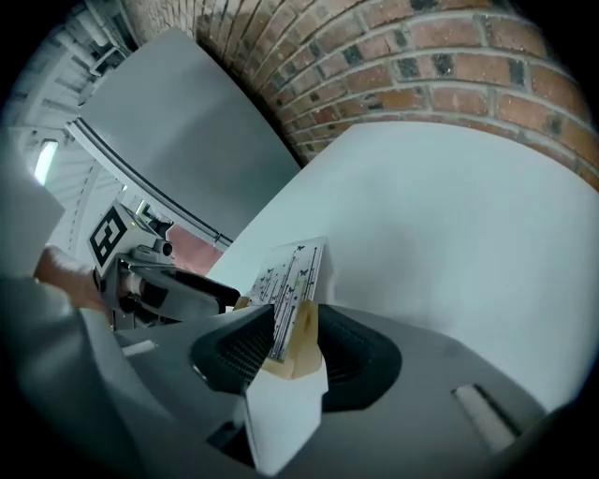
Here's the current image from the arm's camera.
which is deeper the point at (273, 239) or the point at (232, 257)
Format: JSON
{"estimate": "point at (232, 257)"}
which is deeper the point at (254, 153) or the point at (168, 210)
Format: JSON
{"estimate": "point at (254, 153)"}
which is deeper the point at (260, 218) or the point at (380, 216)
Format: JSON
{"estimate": "point at (260, 218)"}
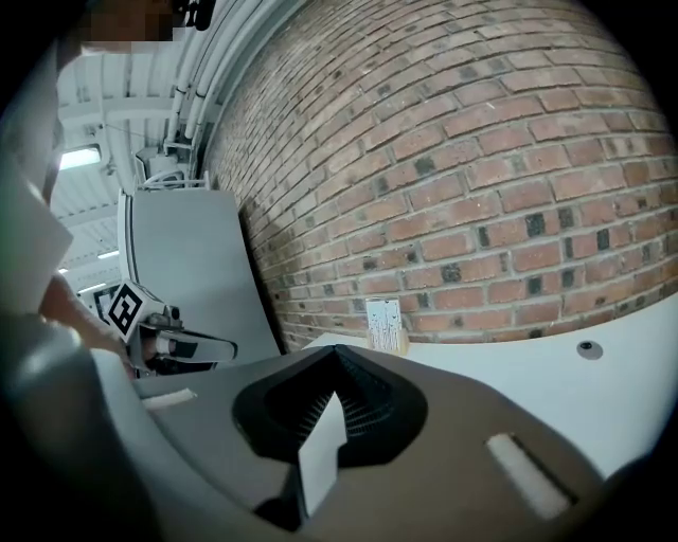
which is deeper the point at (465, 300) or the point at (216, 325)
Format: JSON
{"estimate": "point at (216, 325)"}
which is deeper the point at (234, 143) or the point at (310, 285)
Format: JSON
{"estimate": "point at (234, 143)"}
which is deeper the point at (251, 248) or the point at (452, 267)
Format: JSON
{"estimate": "point at (251, 248)"}
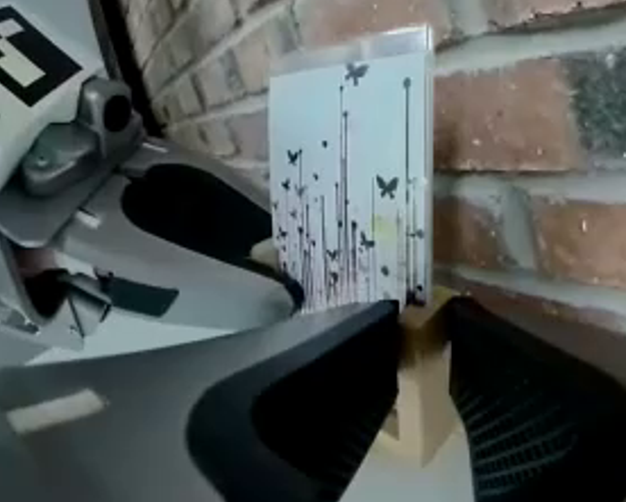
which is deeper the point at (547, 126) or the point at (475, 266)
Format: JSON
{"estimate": "point at (475, 266)"}
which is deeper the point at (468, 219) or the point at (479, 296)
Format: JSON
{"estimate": "point at (479, 296)"}
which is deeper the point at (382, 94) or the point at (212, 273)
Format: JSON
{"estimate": "point at (212, 273)"}
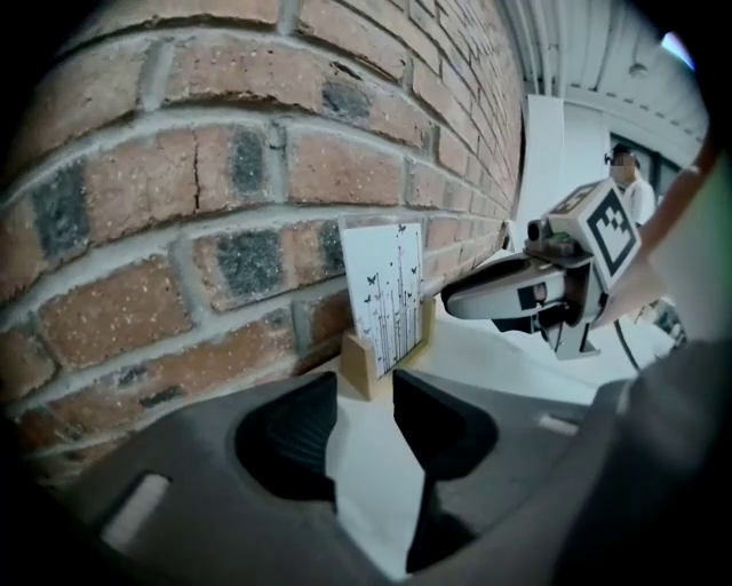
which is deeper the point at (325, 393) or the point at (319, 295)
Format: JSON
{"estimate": "point at (319, 295)"}
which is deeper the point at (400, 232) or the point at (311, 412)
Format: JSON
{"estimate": "point at (400, 232)"}
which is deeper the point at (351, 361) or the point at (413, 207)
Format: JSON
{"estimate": "point at (413, 207)"}
